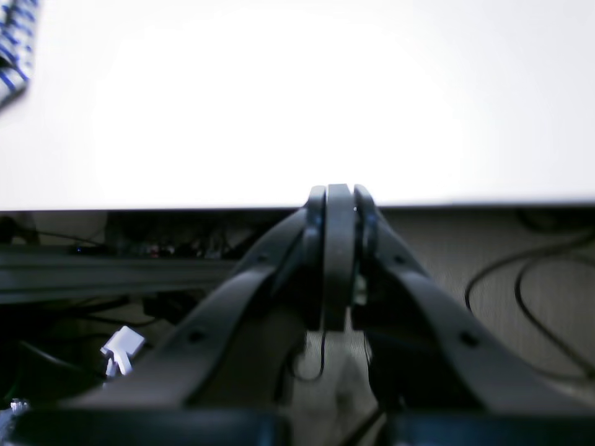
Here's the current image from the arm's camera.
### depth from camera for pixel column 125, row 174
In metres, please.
0.369

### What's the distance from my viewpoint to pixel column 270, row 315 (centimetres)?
8.2

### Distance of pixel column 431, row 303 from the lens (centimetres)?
6.9

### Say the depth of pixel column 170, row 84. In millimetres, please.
332

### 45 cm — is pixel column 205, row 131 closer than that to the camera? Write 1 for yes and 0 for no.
1

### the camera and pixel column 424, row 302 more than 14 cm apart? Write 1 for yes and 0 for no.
0

